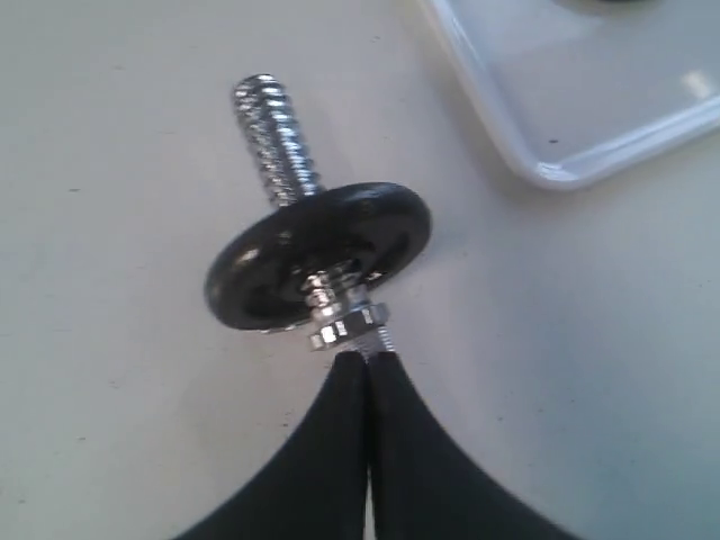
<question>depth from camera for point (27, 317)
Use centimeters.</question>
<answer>25.2 cm</answer>
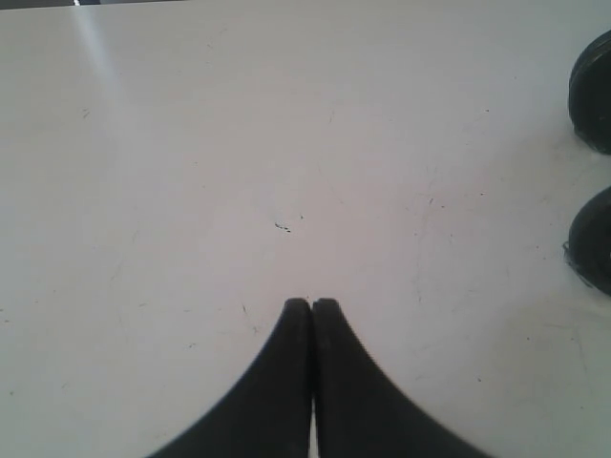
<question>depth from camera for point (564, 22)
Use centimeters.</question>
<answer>56.1 cm</answer>
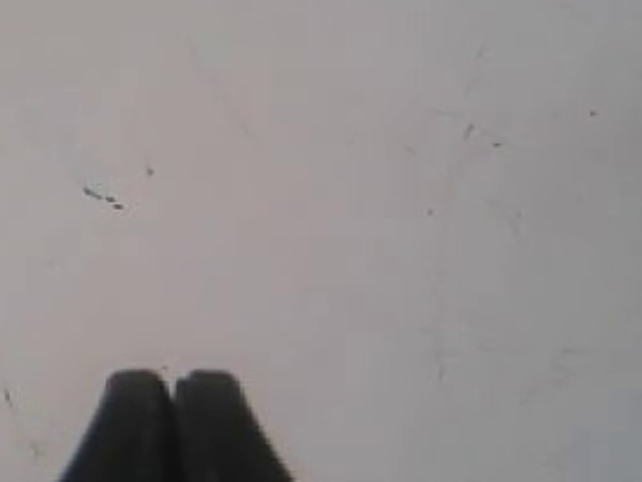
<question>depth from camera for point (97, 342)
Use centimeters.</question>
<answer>27.5 cm</answer>
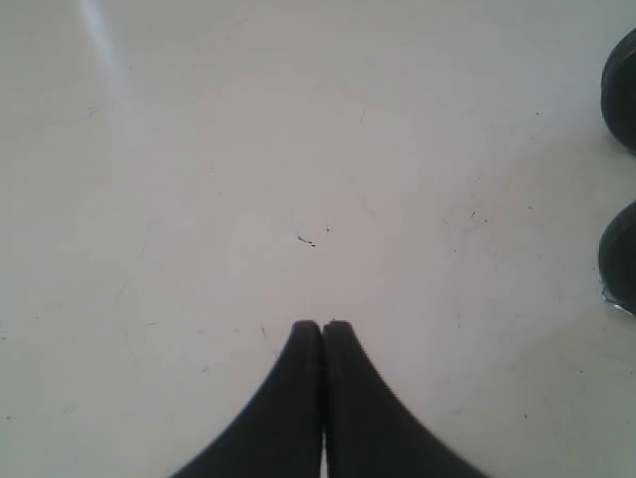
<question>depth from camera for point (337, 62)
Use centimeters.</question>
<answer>49.8 cm</answer>
